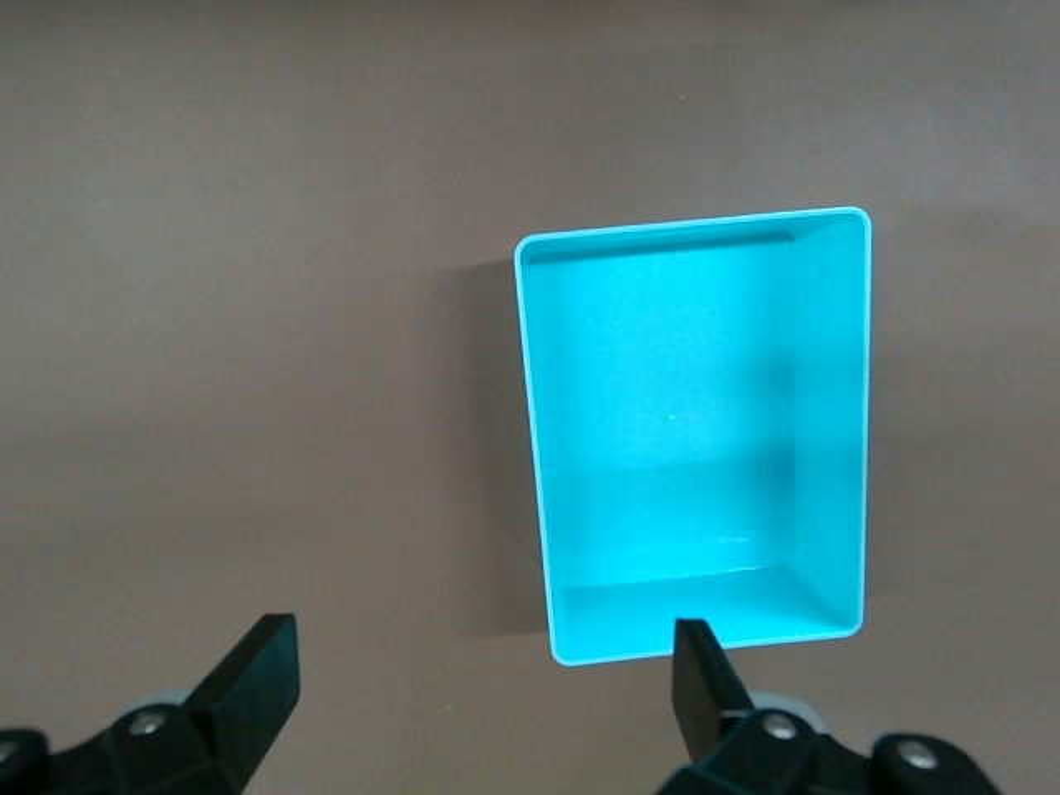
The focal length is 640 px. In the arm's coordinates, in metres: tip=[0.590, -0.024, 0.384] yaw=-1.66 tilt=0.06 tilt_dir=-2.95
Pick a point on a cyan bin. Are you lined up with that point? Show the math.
Cyan bin: at (535, 431)
Where the gripper would land: (508, 390)
Error right in the picture ≈ 0.021 m
Error up in the picture ≈ -0.017 m
Picture right, in the arm's axes = (cos(yaw), sin(yaw)) = (cos(-1.66), sin(-1.66)) = (-0.089, -0.996)
Picture up, in the arm's axes = (-sin(yaw), cos(yaw)) = (0.996, -0.089)
Move = error right × picture right + error up × picture up = 0.021 × (-0.089, -0.996) + (-0.017) × (0.996, -0.089) = (-0.019, -0.019) m
Target = tip + move = (0.590, -0.024) + (-0.019, -0.019) = (0.571, -0.043) m
Distance to move = √((-0.019)² + (-0.019)²) = 0.027 m
Lined up (within 0.02 m)? 0.027 ≥ 0.02, so no
